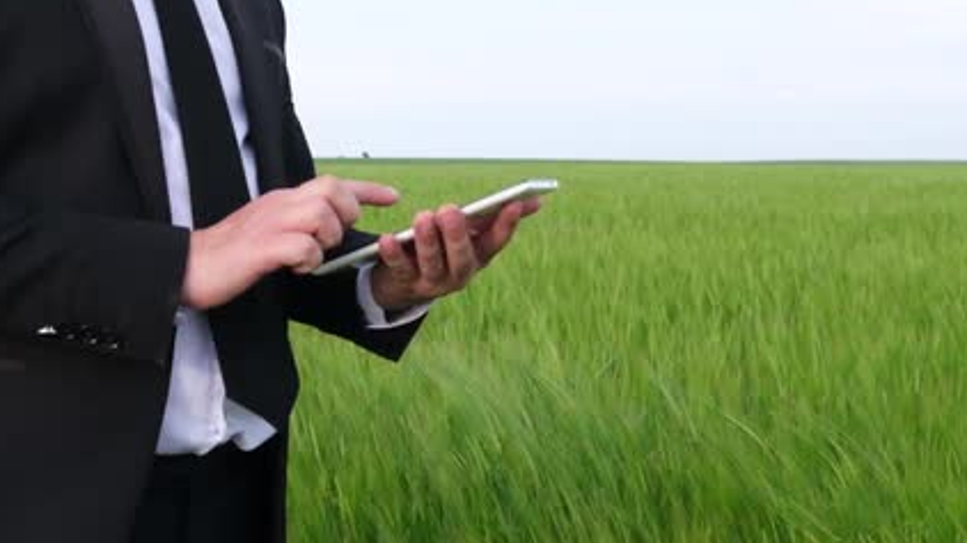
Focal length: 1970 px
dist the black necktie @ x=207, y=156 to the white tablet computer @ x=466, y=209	26 cm
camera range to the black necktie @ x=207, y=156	178 cm
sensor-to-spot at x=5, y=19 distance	167 cm
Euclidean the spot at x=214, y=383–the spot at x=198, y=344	4 cm
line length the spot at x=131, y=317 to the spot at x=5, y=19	28 cm
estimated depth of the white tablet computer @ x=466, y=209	169 cm
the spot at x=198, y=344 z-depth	180 cm
